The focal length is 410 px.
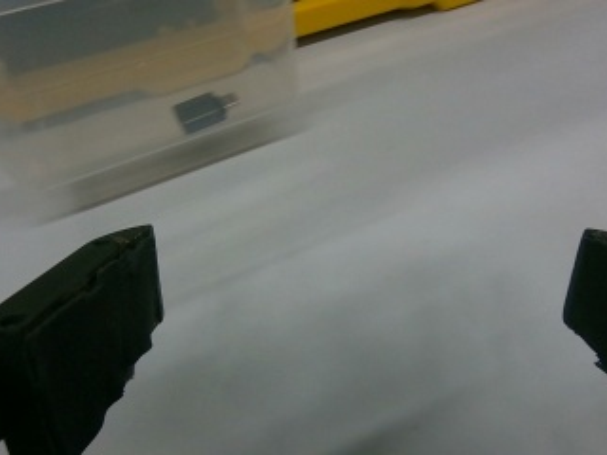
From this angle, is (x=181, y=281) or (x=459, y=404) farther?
(x=181, y=281)

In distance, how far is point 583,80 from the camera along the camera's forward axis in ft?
0.698

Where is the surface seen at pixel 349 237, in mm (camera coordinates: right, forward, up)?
(19, 165, -4)

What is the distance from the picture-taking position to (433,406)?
4.95 inches

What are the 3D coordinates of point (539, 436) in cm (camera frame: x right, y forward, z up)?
(7.0, 11.8, -6.2)

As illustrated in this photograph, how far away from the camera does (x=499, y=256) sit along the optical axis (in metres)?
0.154

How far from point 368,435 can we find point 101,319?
88 millimetres

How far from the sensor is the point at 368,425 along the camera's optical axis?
0.124 metres

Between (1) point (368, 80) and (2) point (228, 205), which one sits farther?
(1) point (368, 80)

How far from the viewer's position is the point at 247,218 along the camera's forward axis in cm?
17.5

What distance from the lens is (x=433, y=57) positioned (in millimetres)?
234

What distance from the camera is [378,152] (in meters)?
0.192

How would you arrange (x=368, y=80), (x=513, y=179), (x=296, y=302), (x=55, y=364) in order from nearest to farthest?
(x=55, y=364)
(x=296, y=302)
(x=513, y=179)
(x=368, y=80)

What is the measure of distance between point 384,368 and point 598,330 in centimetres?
6.9

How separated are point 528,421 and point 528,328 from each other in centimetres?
3.1

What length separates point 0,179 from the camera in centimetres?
20.0

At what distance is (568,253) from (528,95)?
0.321ft
